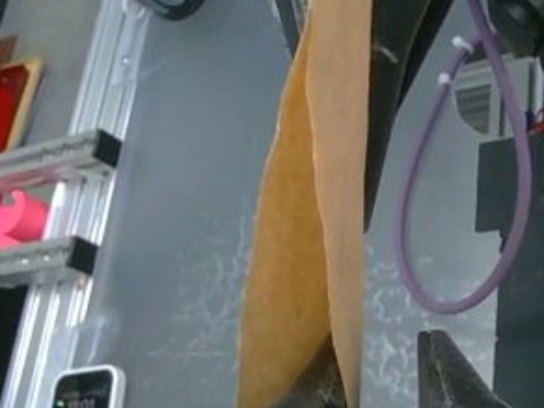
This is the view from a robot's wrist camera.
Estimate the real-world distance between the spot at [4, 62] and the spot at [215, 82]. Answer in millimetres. 2300 mm
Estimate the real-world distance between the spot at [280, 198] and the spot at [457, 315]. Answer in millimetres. 404 mm
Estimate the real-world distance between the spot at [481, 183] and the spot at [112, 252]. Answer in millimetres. 360 mm
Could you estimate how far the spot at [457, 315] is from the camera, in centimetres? 50.5 cm
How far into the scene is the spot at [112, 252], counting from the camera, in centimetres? 75.2 cm
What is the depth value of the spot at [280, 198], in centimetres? 12.4 cm
